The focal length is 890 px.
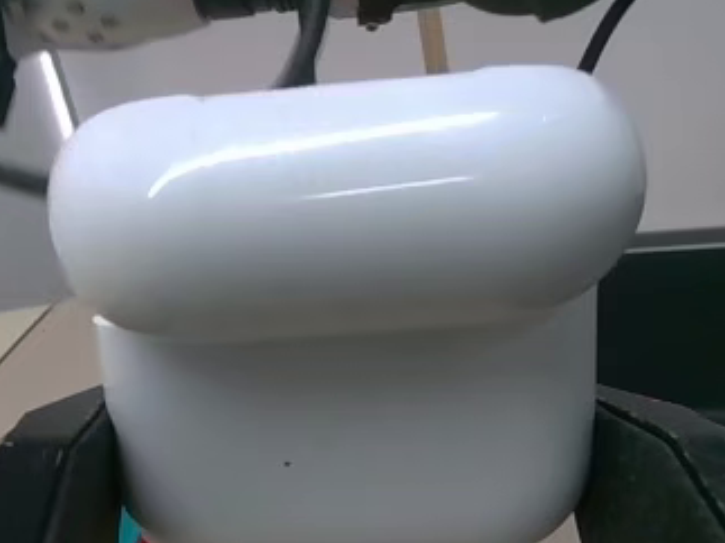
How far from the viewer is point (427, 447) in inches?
3.38

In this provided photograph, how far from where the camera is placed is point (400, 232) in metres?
0.072

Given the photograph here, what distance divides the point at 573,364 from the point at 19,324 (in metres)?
0.707

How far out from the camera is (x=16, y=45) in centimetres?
29.2

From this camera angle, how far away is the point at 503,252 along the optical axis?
0.073 meters

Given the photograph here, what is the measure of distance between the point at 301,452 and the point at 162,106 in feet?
0.115

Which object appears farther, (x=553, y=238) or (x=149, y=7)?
(x=149, y=7)

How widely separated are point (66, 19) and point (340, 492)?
0.240m

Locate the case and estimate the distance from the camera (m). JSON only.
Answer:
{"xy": [349, 333], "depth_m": 0.083}

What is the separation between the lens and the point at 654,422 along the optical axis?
0.084 m

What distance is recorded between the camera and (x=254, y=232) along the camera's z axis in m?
0.071

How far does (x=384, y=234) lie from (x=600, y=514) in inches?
1.58

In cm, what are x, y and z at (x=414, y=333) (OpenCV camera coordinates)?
(0.5, 0.6, 8.3)

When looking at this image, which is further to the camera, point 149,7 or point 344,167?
point 149,7

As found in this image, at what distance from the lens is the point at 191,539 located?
0.087 m

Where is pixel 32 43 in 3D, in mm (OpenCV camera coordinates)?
(-111, -77, 294)

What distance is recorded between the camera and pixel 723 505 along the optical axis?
70mm
